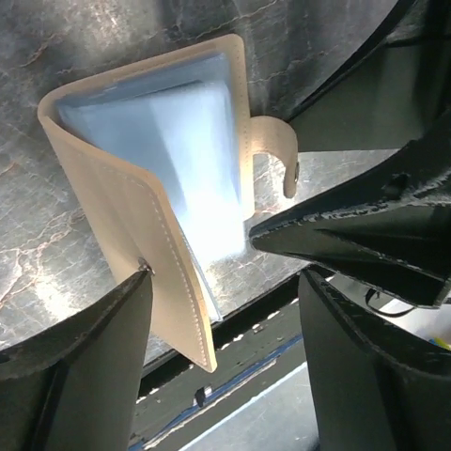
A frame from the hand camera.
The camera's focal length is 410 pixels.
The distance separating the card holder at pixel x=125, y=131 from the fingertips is 7.2 cm.
